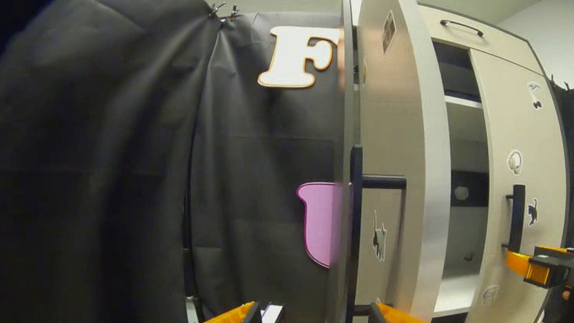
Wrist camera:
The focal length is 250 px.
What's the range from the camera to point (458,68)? Its depth is about 46.3 cm.
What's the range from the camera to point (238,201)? Its depth is about 72.1 cm.
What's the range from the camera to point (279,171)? Its depth is about 73.2 cm.
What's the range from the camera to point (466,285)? Its depth is about 38.3 cm.
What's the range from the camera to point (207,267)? Its depth is about 64.7 cm.
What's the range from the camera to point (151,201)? Its depth is about 55.6 cm.
